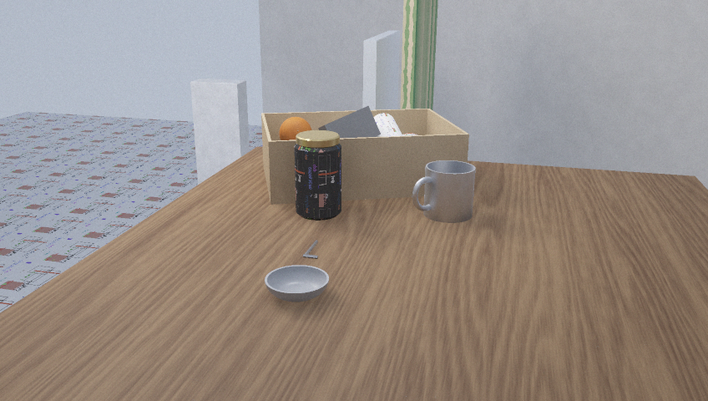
Depth reading at the bowl at 296,282 in cm? 87.7 cm.
Camera distance of point 31,316 in cm? 79.6 cm.
What's the camera's distance to the jar at 318,175 in cm? 108.5 cm.
